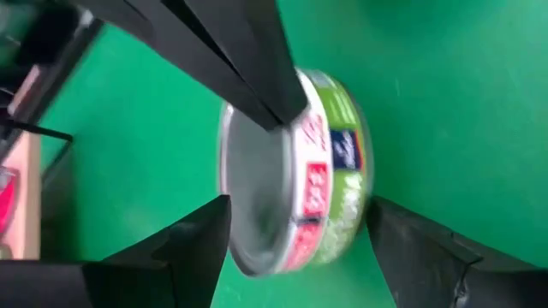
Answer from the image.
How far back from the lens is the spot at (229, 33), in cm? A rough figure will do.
The spot at (229, 33) sits about 6 centimeters away.

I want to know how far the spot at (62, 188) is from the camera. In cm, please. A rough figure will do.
The camera is 33 centimeters from the spot at (62, 188).

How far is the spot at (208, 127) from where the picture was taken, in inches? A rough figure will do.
It's about 8 inches away.

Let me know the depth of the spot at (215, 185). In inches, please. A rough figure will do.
Close to 8 inches.

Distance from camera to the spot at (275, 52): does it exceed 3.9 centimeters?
yes

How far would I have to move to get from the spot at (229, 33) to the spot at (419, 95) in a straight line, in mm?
The distance is about 102 millimeters.

